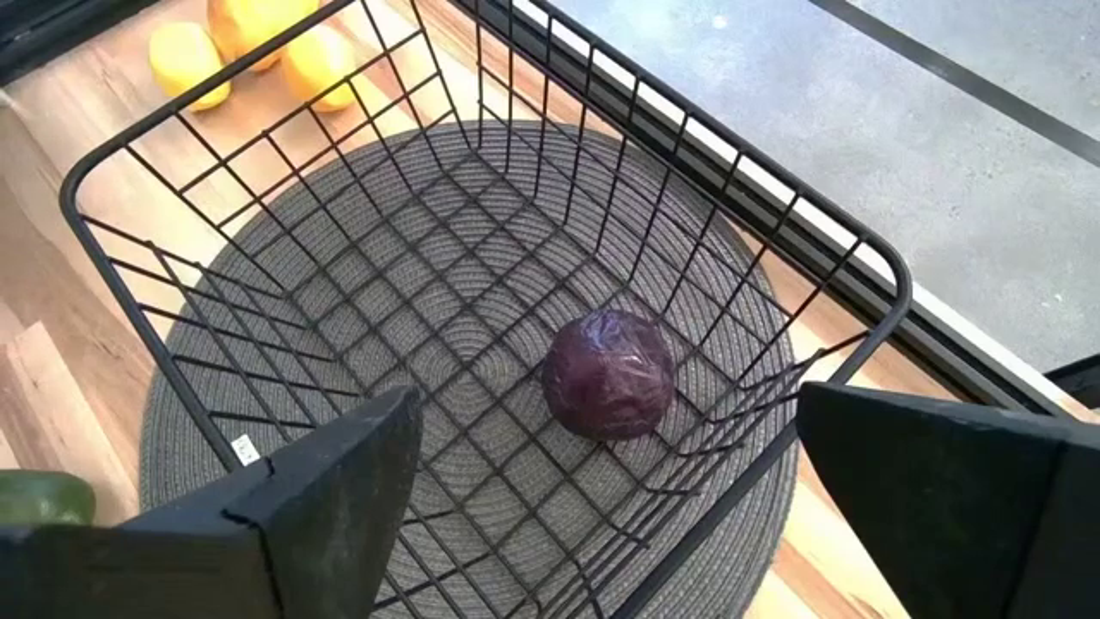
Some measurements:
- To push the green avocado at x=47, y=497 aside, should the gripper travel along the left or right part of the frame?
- left
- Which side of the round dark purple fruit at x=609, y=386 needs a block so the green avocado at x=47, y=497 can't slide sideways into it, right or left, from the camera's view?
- left
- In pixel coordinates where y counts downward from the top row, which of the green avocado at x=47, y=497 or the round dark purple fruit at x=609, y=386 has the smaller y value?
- the round dark purple fruit
